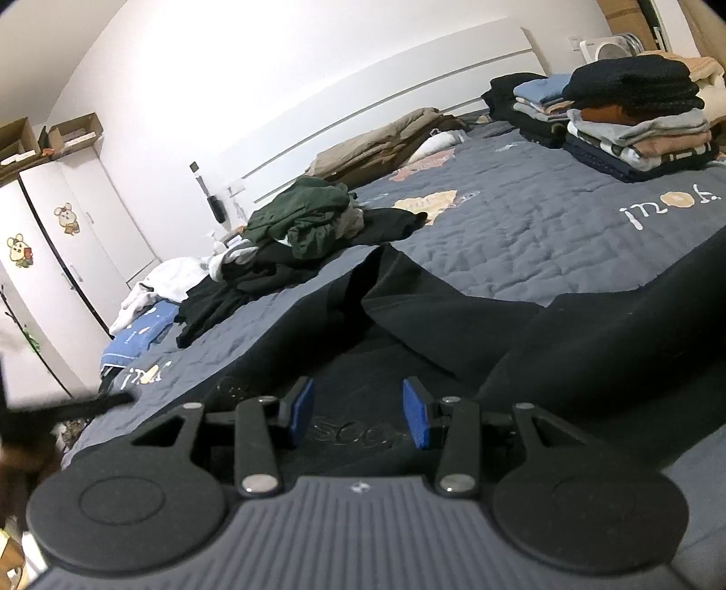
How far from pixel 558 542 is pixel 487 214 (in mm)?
573

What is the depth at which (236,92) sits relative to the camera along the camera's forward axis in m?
1.50

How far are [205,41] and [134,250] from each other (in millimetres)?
1542

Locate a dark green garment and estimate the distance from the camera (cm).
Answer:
(304,213), 72.0 cm

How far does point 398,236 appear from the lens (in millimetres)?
651

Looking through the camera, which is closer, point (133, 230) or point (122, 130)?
point (122, 130)

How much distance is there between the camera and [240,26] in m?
1.27

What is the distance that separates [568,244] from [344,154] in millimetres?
1106

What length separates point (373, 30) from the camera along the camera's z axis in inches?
47.81

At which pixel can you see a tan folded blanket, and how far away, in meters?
[386, 141], 1.226 meters

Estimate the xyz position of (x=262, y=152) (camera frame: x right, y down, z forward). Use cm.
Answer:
(-51.9, -81.7, 163.5)

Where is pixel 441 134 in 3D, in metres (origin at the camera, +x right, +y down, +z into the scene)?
(0.324, -0.674, 1.189)

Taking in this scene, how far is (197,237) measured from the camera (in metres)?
2.09

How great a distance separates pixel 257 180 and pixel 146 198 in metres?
1.00

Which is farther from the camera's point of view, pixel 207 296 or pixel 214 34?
pixel 214 34

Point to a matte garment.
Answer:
(454,318)

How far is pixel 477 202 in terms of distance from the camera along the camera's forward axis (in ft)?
2.00

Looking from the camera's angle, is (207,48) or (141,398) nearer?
(141,398)

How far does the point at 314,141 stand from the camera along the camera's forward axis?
5.102 feet

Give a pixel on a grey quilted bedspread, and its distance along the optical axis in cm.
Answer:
(522, 227), 44.0 cm

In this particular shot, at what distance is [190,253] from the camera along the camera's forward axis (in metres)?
2.18

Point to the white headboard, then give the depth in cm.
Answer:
(409, 82), 130.5 cm

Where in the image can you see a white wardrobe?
(59, 236)
